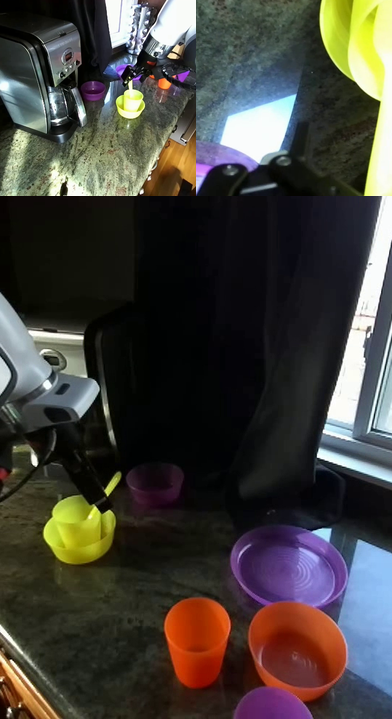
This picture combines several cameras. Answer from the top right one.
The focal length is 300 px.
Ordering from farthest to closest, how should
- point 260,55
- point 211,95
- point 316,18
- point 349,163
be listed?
point 349,163 > point 211,95 > point 260,55 > point 316,18

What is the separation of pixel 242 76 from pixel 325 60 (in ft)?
0.25

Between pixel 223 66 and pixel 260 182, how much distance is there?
0.18m

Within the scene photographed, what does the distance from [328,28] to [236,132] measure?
0.18m

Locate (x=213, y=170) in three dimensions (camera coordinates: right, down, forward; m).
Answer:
(-0.029, 0.027, 0.114)

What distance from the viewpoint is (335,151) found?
0.35 meters

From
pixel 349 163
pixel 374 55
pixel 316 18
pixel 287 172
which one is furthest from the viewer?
pixel 349 163

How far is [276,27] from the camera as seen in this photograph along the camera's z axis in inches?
9.71

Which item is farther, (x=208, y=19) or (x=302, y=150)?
(x=208, y=19)

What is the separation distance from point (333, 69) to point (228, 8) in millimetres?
99

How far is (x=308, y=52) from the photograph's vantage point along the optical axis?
0.854ft

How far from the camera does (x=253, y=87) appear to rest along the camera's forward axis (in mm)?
289

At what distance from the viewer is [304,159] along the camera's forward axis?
4.71 inches

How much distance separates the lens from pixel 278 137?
0.33 meters

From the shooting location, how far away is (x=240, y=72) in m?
0.28

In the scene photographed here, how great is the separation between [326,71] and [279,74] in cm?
4.3

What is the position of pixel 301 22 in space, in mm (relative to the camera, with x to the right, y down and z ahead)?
(7, -60, 243)

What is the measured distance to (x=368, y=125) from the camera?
316mm

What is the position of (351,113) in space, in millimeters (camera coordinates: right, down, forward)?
(59, 16, 306)

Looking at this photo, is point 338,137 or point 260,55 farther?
point 338,137

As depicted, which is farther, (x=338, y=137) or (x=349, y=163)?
(x=349, y=163)

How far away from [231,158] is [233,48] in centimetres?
15.0

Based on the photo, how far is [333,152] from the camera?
0.35 m
